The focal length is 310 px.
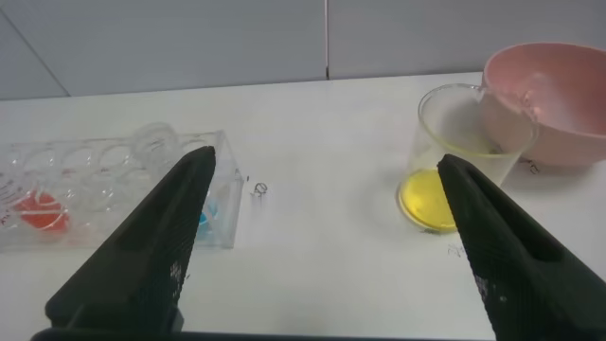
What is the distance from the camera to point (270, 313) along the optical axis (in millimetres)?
246

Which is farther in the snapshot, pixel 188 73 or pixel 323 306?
pixel 188 73

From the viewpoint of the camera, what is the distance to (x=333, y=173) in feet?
1.096

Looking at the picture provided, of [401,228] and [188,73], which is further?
[188,73]

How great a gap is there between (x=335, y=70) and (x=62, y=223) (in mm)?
366

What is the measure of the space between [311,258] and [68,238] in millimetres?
244

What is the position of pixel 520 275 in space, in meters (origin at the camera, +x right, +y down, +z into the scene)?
(0.054, 0.025, 0.074)

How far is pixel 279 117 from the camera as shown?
0.401 m

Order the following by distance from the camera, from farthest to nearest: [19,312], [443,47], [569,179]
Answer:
[443,47]
[569,179]
[19,312]

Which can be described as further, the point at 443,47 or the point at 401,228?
the point at 443,47

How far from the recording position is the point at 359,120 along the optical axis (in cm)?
38.6

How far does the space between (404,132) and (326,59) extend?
0.151m

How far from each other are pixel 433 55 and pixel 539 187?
0.213m

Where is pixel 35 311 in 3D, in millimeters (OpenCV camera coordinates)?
(-230, 119, 264)

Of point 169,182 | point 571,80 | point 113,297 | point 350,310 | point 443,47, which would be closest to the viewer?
point 113,297

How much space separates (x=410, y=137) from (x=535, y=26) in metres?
0.219

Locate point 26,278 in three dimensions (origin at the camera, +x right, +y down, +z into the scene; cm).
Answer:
(-25.7, 9.8, 28.5)

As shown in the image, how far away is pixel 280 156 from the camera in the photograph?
0.356m

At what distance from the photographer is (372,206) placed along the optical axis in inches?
11.92

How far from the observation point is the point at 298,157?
35.3 centimetres

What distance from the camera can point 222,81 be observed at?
452mm

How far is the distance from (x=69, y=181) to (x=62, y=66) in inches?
10.53

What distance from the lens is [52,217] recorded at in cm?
27.7
